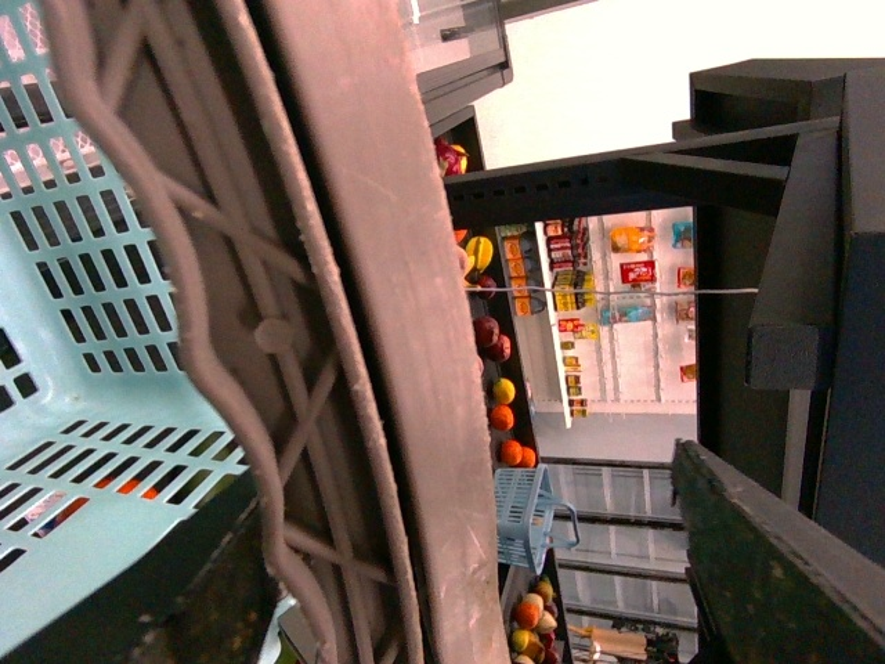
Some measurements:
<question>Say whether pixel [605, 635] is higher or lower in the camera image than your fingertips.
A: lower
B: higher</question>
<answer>A</answer>
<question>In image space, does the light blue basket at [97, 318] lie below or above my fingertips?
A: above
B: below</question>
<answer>A</answer>
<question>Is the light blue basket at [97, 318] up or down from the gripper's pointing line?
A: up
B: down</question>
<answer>B</answer>
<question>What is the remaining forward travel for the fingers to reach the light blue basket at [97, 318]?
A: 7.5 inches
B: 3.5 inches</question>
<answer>A</answer>
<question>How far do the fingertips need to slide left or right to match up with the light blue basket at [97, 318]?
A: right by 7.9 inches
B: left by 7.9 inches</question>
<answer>B</answer>
